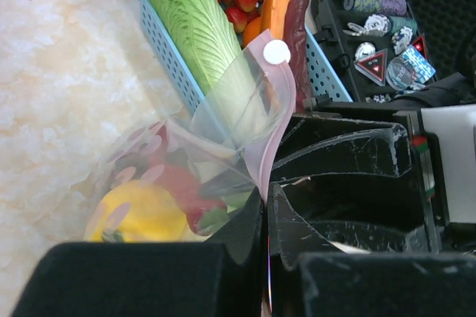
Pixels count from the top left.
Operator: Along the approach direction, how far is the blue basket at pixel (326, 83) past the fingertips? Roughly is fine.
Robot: About 12 in
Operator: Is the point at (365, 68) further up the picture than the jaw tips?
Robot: Yes
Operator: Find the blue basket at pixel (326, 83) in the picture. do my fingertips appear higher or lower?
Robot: Lower
